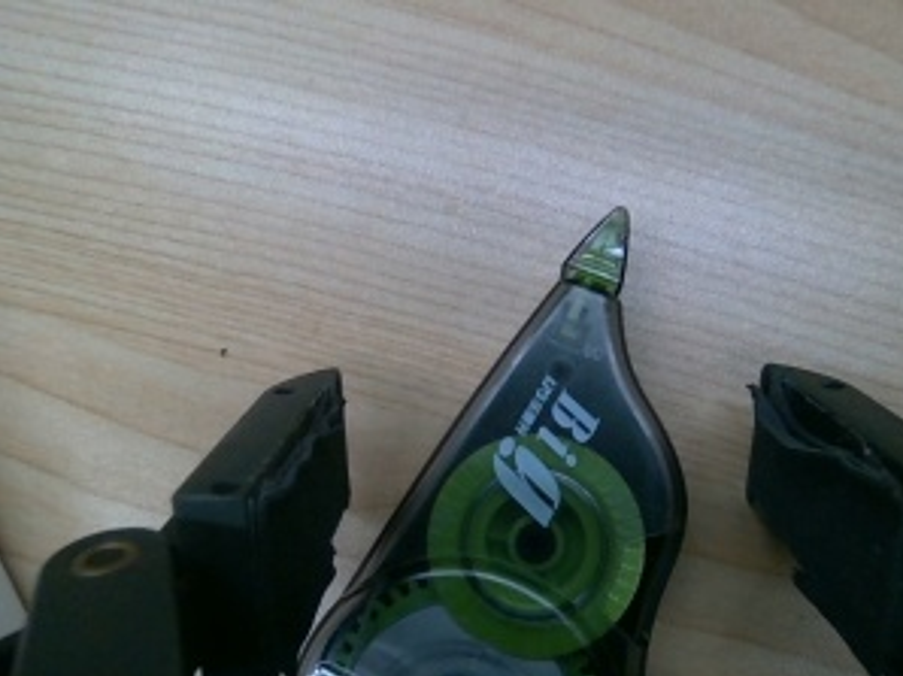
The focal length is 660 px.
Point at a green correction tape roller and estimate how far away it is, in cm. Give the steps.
Location: (483, 632)
Endpoints: (435, 452), (657, 600)
Span in pixels = √((657 − 435)² + (600 − 452)²) = 267 px
True span ≈ 3.7 cm
Distance from the camera = focal length × true span ÷ span in pixels = 660 × 3.7 ÷ 267 = 9.1 cm
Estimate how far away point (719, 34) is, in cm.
11.9
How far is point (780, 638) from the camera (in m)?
0.10
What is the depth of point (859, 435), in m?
0.07
